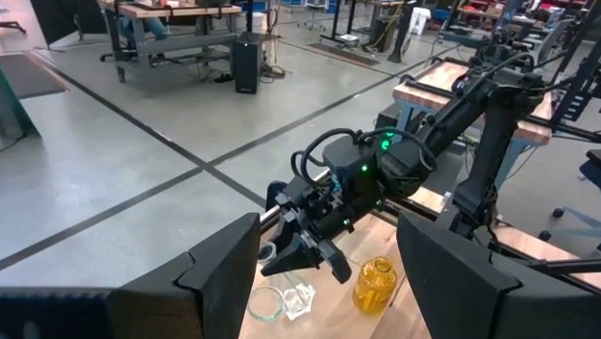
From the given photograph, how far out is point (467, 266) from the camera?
0.224ft

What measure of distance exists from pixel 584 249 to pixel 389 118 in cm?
149.3

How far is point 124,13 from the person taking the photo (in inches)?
116.36

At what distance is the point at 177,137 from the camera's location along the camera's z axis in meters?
2.758

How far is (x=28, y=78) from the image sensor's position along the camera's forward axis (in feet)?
11.149

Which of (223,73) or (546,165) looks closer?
(546,165)

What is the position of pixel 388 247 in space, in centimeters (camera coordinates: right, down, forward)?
(20.3, 18.0, 71.7)

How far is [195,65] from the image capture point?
4028mm

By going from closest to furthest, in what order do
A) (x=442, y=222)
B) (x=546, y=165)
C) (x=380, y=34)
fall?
(x=442, y=222), (x=546, y=165), (x=380, y=34)

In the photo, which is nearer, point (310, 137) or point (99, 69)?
point (310, 137)

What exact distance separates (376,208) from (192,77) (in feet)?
13.028

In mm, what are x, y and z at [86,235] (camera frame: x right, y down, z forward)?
(-1196, 368, 1735)

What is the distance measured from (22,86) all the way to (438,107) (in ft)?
12.993

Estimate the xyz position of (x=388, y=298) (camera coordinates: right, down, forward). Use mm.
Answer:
(148, 215, 514)

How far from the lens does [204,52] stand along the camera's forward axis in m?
3.995

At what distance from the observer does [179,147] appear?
8.557ft

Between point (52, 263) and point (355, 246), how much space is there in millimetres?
1646

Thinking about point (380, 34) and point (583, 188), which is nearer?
point (583, 188)

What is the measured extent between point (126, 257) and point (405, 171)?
1659 mm

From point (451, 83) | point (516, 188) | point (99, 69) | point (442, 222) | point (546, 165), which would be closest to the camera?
point (442, 222)

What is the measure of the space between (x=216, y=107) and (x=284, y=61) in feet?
6.980

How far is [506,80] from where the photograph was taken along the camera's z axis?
0.490m

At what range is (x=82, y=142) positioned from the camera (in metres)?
2.524
